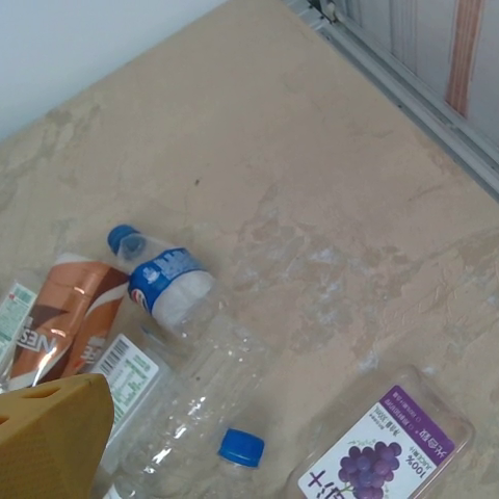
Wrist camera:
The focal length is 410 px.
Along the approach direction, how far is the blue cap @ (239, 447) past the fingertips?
Something like 12.2 centimeters.
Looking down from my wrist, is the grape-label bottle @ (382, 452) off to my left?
nope
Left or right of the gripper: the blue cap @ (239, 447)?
It's left for the blue cap @ (239, 447).
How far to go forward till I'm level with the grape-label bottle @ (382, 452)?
10.8 centimeters forward.
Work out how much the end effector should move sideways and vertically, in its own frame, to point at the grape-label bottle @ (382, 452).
Go 4.4 centimeters right and 16.6 centimeters down.
